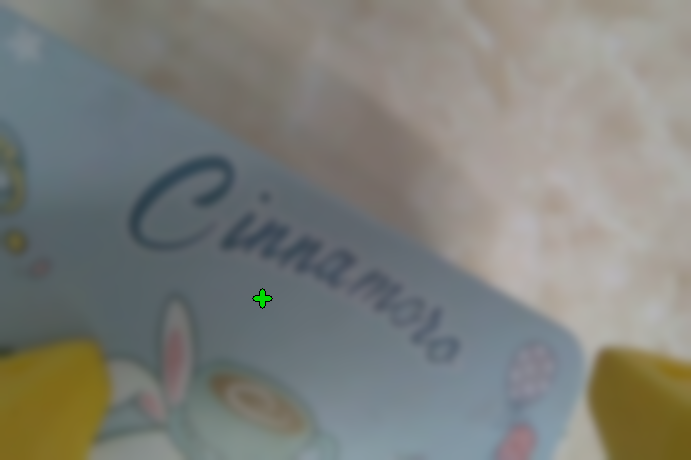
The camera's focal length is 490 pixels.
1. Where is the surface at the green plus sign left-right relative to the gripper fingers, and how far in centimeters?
1.9 left
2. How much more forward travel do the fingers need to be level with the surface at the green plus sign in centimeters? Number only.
1.8
